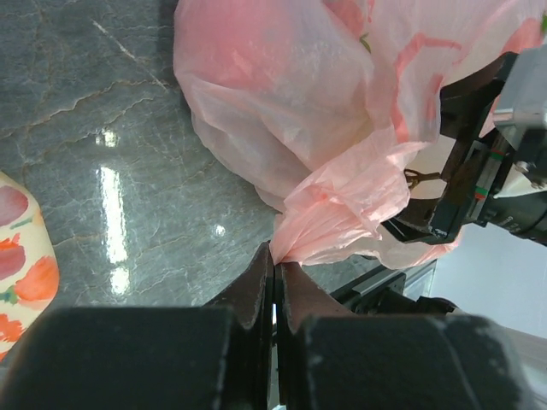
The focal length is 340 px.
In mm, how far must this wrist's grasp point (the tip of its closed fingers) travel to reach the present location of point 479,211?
137

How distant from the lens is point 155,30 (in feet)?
0.818

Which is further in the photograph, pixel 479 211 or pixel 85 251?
pixel 85 251

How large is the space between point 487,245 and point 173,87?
0.809 metres

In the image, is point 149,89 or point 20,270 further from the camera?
point 149,89

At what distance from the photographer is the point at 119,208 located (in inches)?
10.46

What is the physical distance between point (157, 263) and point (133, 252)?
0.027 m

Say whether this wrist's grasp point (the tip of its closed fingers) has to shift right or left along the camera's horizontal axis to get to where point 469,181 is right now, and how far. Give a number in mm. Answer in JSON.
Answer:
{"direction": "right", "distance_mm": 116}

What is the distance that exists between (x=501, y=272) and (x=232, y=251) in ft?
2.366

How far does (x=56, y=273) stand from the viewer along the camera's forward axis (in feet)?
0.692

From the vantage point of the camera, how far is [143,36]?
24.5 centimetres

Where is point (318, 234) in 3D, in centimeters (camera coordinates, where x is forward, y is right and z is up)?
(12.5, 1.5, -1.0)

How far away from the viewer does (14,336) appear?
0.192m

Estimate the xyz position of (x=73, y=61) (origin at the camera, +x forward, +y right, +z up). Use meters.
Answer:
(0.219, -0.136, 0.096)

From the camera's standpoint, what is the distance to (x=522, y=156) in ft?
0.511

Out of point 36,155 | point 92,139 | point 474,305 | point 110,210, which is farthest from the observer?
point 474,305

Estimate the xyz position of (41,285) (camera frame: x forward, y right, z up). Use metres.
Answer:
(0.199, -0.142, -0.048)

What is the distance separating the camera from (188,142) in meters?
0.293

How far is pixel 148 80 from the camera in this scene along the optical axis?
0.256 meters

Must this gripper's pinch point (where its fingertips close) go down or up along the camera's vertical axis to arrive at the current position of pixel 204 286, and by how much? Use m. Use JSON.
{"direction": "down", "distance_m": 0.065}

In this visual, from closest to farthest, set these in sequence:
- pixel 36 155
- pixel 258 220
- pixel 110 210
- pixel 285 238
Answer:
1. pixel 285 238
2. pixel 36 155
3. pixel 110 210
4. pixel 258 220

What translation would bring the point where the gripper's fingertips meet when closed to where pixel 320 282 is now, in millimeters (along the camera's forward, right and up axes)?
(359, 65, -97)

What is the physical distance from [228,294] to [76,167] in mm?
204

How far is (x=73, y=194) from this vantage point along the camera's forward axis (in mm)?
240

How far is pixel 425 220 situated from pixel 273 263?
0.128m

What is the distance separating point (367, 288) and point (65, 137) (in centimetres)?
54.7

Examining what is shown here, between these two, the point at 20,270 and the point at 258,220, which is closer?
the point at 20,270
